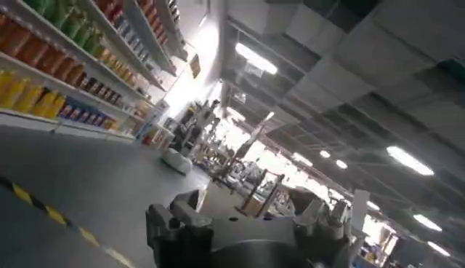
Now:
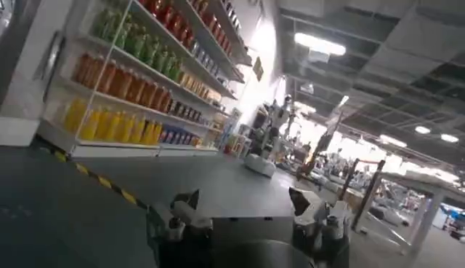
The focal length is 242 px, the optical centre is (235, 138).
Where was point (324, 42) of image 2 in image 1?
[260, 59]
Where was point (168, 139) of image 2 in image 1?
[73, 116]
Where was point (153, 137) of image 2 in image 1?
[51, 109]
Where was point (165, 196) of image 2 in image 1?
[44, 176]
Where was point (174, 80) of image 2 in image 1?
[89, 53]
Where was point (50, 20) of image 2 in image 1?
out of view
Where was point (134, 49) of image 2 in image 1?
[37, 3]
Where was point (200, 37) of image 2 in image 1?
[132, 17]
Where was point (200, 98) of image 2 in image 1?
[120, 80]
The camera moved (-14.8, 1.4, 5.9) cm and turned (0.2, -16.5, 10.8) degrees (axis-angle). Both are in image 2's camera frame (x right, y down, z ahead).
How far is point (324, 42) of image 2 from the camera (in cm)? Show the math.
Match in image 1: (260, 59)
Lens distortion: small
Without the rotation = (260, 59) rotated by (-0.2, 16.5, -10.8) degrees = (317, 44)
Disparity in x = 317 - 324 = -7 px, too small to triangulate
Estimated depth ≈ 556.4 cm
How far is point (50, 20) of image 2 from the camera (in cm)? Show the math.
Match in image 1: out of view, so can't triangulate
Estimated depth ≈ 142.8 cm
